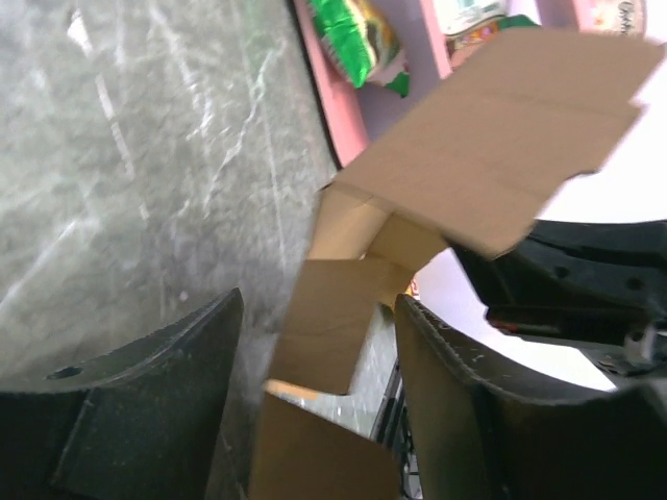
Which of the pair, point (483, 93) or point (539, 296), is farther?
point (539, 296)

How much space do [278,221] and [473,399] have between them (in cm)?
35.1

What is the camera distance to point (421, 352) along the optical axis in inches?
4.04

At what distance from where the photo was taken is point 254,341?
1.041 feet

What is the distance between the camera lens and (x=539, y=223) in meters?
0.24

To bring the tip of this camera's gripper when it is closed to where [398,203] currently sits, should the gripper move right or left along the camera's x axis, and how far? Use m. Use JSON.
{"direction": "right", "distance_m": 0.021}

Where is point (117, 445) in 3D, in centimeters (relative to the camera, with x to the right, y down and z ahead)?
(-3.5, 3.2, 6.6)

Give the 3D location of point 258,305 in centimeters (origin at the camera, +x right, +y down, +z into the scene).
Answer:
(-6.0, 4.3, 33.4)

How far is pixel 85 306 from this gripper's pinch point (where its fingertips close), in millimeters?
120

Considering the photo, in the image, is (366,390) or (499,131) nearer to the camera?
(499,131)

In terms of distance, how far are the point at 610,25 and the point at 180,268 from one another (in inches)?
22.45

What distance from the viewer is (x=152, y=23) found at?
0.945ft

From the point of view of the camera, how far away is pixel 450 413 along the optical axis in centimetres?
7.8

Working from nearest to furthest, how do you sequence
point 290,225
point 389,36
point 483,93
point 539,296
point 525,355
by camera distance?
point 483,93, point 539,296, point 290,225, point 389,36, point 525,355

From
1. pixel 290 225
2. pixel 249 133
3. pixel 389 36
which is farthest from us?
pixel 389 36

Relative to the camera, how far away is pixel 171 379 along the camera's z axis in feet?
0.29

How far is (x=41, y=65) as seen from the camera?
20.0 centimetres

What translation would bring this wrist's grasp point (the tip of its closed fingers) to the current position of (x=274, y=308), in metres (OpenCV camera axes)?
(-0.044, 0.031, 0.207)

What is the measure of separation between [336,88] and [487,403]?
62.4 centimetres

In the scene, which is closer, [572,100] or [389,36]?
[572,100]

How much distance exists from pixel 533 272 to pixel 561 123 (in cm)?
15.8

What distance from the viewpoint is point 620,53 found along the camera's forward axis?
10.5 cm

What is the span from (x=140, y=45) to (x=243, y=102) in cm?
12.8

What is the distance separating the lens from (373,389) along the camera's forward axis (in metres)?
0.55

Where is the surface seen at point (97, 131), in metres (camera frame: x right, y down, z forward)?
(-0.129, -0.067, 0.223)

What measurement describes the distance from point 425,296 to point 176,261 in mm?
676

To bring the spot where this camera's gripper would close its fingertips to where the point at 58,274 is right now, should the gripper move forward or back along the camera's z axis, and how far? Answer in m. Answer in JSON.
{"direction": "forward", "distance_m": 0.035}
